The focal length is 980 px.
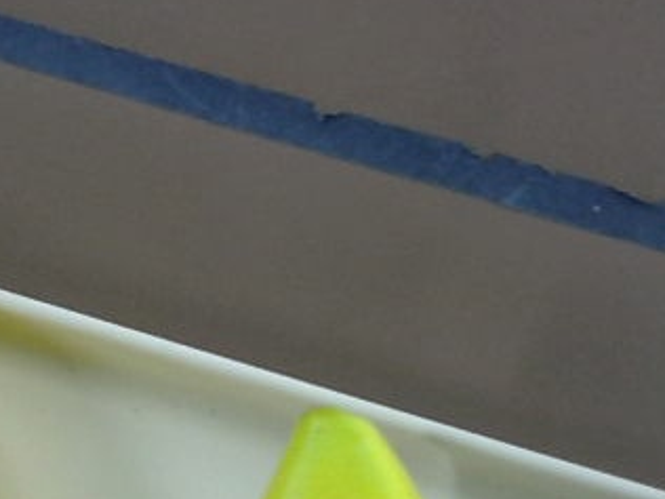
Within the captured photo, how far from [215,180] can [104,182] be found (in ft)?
0.075

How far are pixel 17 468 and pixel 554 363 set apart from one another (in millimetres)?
105

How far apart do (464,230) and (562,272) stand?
0.067 feet

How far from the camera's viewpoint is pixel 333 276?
192 mm

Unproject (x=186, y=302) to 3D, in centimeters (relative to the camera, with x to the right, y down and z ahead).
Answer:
(-2.9, 1.0, 19.2)

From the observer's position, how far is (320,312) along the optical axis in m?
0.191

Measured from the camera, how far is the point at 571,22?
20.0cm

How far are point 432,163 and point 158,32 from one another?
6.2 cm

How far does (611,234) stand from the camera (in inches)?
7.60

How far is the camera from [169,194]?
0.196 meters

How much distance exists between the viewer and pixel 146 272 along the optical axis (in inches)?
7.60

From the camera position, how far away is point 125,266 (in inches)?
7.62

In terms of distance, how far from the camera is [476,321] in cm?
19.1

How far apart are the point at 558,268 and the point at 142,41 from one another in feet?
0.312

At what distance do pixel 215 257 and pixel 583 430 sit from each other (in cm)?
7.8

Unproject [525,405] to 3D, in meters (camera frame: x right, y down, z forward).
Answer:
(0.036, 0.030, 0.188)

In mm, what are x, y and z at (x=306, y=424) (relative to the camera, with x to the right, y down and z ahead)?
(-4, 25, 140)

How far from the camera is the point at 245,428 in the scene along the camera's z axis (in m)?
0.185
